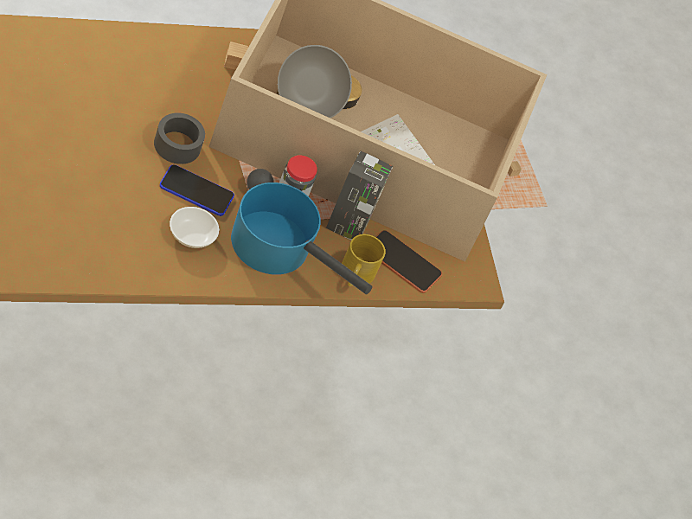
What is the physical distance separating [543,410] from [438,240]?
1140 mm

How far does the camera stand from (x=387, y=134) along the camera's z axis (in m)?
4.603

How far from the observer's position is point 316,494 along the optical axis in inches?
202.70

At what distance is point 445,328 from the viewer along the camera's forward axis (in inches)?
219.28

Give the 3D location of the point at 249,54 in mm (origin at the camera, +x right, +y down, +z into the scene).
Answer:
(-201, -426, 4396)

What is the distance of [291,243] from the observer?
173.29 inches

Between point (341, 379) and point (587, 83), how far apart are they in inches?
56.14

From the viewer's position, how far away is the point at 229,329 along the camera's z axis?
211.86 inches

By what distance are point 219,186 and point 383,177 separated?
1.189 feet

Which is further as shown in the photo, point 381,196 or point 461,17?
point 461,17

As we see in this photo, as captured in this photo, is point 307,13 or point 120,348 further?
point 120,348

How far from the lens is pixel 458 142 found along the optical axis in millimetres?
4707

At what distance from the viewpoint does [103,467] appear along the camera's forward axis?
5036 mm

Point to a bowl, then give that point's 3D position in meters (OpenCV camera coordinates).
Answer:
(194, 227), at (-0.314, -0.067, 4.361)

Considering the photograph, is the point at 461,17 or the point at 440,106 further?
the point at 461,17

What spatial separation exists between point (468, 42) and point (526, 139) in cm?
150.7

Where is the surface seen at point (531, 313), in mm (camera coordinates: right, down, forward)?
(499, 146, 5679)

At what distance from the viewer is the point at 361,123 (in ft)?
15.300
